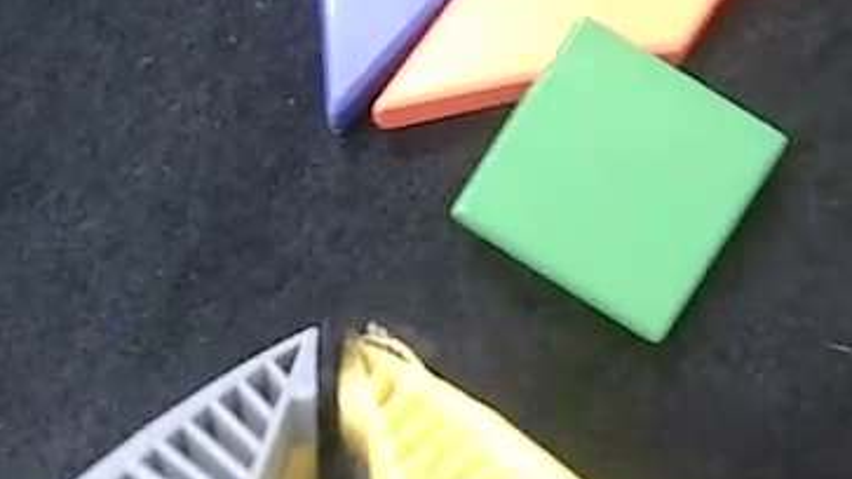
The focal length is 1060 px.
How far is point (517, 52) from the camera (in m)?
0.163
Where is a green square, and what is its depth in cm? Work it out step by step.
Location: (618, 179)
Edges: (514, 110), (724, 244)
Size in pixels = √((724 − 514)² + (244 − 110)²) = 249 px
True size ≈ 3.5 cm
Depth = focal length × true size ÷ size in pixels = 1060 × 3.5 ÷ 249 = 14.9 cm
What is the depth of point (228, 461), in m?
0.109
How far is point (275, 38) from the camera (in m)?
0.176
